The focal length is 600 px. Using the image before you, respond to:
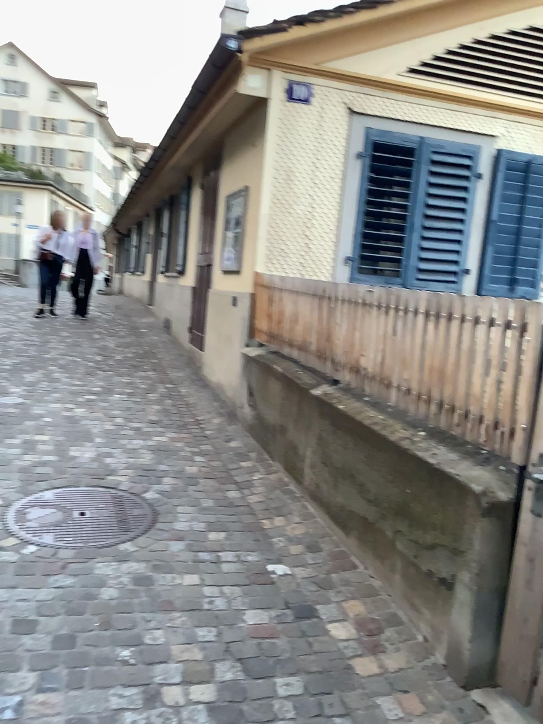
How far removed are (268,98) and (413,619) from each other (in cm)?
405

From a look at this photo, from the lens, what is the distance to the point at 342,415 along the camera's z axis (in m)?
3.15

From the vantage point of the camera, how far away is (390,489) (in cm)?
266

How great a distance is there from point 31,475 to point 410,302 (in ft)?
7.60

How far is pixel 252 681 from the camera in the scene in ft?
6.54

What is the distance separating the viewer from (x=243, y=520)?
126 inches

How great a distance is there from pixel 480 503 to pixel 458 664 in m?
0.61

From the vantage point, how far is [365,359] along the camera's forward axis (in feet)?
10.4

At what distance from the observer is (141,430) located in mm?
4535

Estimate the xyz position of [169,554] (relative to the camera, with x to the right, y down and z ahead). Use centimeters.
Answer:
(-46, 92, 275)

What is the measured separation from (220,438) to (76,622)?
94.6 inches

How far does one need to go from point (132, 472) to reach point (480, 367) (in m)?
2.28

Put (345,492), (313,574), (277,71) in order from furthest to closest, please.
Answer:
(277,71) > (345,492) > (313,574)

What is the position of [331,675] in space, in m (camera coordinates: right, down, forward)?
(0.21, 1.11, 2.07)

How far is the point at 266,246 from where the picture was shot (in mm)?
4871

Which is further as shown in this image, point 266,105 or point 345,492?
point 266,105

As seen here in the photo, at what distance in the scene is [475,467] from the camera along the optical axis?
2211 millimetres

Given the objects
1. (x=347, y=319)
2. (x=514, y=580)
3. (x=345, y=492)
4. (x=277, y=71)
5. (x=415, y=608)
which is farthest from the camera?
(x=277, y=71)

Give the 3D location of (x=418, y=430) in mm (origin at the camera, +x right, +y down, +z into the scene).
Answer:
(649, 332, 2637)

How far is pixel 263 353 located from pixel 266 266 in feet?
2.52

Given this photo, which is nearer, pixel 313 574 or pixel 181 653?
pixel 181 653

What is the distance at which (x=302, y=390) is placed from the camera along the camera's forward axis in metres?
3.71

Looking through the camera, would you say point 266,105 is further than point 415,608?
Yes
